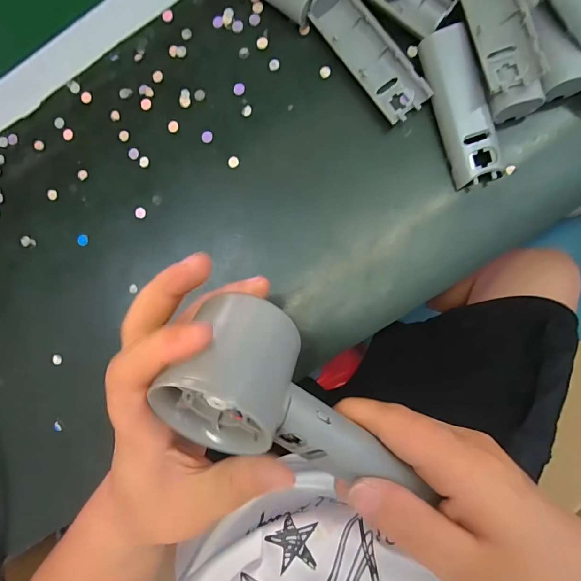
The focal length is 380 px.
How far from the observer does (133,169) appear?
300mm

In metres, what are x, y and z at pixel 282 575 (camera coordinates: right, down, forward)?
(-0.006, 0.206, 0.258)

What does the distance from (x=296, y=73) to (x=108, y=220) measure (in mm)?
184

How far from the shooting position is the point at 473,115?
0.28 m

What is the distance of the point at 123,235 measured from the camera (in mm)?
296

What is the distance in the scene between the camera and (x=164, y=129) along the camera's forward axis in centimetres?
30.3

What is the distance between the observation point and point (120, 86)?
0.31 meters

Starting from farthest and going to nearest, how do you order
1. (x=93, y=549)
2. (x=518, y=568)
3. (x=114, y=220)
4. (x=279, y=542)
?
(x=114, y=220), (x=279, y=542), (x=93, y=549), (x=518, y=568)

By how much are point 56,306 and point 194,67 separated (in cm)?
22.0

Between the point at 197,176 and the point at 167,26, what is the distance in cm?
12.5

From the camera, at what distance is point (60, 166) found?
303 mm

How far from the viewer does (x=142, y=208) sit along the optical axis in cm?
29.6

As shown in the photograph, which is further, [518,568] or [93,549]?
[93,549]

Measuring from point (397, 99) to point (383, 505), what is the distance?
26.9 centimetres

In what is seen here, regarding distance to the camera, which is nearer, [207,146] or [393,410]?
[393,410]

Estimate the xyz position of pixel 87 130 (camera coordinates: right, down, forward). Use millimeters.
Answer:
(-166, -129, 306)

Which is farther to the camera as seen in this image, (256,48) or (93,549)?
(256,48)

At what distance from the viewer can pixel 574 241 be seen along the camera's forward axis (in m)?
1.10

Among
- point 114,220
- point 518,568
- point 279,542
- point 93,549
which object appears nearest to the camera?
point 518,568

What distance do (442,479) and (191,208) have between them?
0.24 metres

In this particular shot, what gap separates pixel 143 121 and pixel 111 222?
84 millimetres

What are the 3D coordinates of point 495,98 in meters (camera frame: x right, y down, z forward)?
(0.138, -0.129, 0.277)

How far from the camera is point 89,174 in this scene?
0.30 metres
